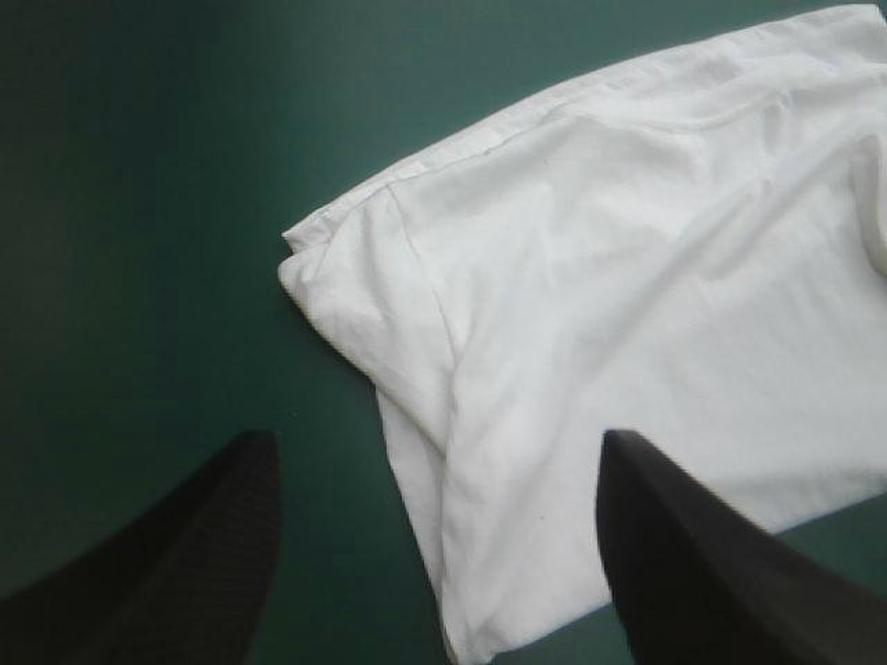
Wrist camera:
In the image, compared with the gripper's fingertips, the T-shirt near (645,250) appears higher.
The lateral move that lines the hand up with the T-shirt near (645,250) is 128 millimetres to the right.
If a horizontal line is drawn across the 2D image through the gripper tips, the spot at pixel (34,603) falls below it.
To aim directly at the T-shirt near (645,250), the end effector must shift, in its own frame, down.
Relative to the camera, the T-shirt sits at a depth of 421 millimetres.
